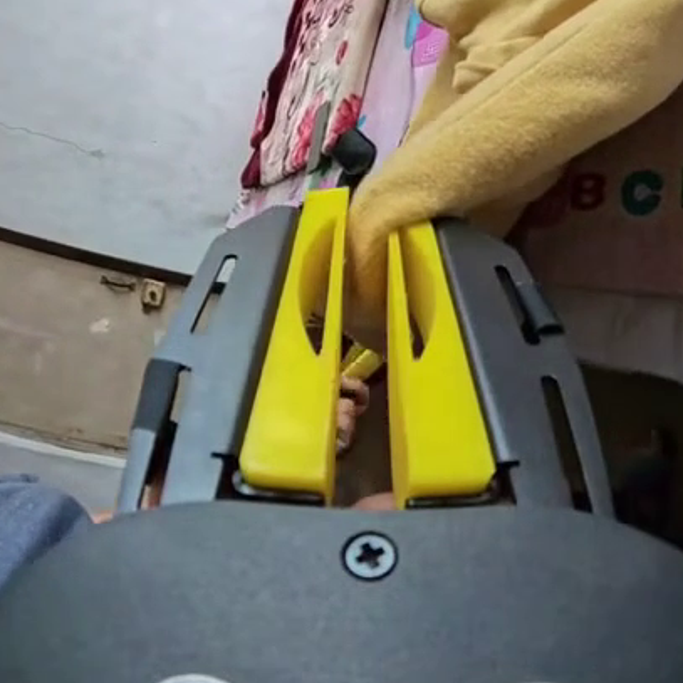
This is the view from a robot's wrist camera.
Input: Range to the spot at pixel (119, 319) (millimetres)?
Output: 2548mm
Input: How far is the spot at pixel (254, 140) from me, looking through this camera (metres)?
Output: 2.327m
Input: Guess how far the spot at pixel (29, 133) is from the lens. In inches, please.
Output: 79.9in
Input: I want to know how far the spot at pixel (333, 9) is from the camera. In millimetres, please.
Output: 1604mm
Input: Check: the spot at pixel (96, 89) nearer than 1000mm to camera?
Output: No
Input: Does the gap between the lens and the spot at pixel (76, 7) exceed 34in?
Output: Yes
